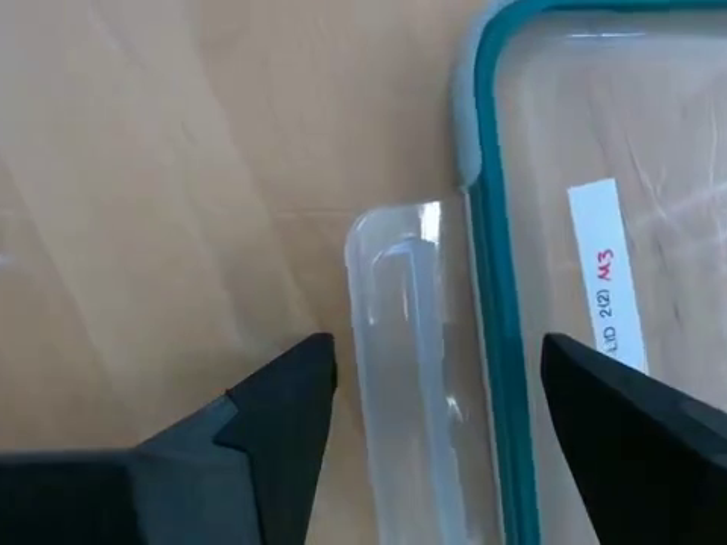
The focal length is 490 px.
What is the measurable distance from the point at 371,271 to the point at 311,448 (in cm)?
4.0

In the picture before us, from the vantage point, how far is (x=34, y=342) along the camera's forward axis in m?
0.101

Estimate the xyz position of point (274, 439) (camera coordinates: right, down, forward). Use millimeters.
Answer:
(-12, 24, 71)

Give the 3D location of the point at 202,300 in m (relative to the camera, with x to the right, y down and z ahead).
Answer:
(-0.033, 0.006, 0.105)

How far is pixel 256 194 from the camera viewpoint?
10.6 cm

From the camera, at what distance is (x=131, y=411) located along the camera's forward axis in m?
0.104

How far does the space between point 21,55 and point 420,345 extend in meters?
0.099

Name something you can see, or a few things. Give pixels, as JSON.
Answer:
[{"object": "clear teal-rimmed lid", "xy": [676, 227]}]

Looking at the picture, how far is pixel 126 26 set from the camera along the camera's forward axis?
3.98 inches

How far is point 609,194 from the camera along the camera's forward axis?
118mm

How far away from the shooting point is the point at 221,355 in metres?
0.106

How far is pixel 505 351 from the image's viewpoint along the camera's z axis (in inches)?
4.36

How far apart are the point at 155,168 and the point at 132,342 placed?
0.117 feet

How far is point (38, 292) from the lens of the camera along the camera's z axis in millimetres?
101

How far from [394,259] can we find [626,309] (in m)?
0.061
